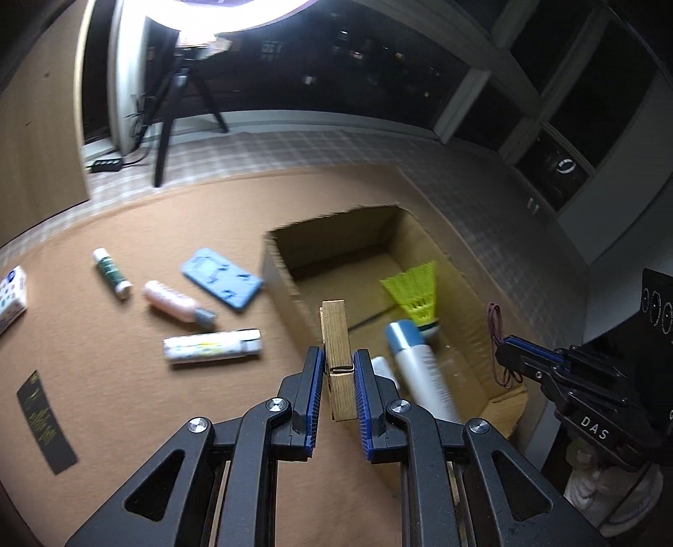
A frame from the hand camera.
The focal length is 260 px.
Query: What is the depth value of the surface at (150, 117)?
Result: 24.4 centimetres
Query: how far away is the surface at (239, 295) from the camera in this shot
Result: 22.0 centimetres
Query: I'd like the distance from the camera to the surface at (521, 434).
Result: 23.7 centimetres
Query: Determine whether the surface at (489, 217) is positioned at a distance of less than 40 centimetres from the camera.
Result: No
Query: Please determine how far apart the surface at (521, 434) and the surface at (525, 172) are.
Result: 144.1 centimetres
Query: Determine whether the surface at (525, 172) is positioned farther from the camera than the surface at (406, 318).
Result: Yes
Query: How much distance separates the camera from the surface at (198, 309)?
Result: 19.2 centimetres
